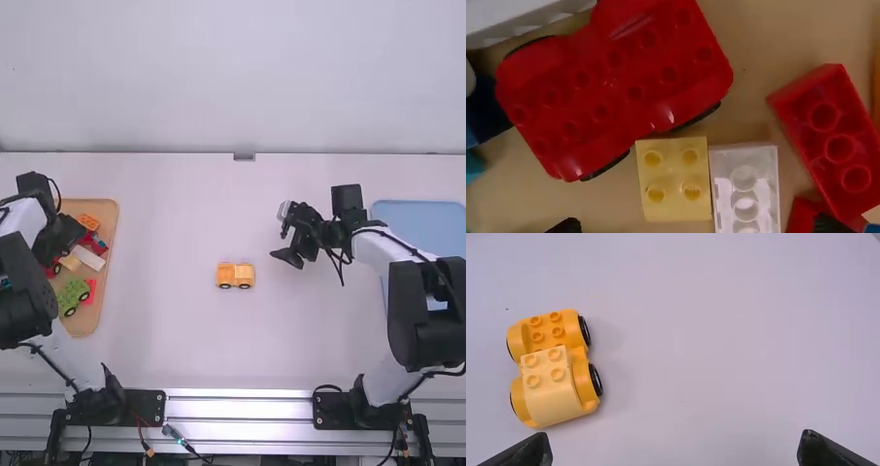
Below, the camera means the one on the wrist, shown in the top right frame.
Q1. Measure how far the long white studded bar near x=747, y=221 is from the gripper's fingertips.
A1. 5.4 centimeters

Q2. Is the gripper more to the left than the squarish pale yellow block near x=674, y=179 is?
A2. no

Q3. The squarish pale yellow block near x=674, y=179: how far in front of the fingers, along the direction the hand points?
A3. 3.9 centimeters

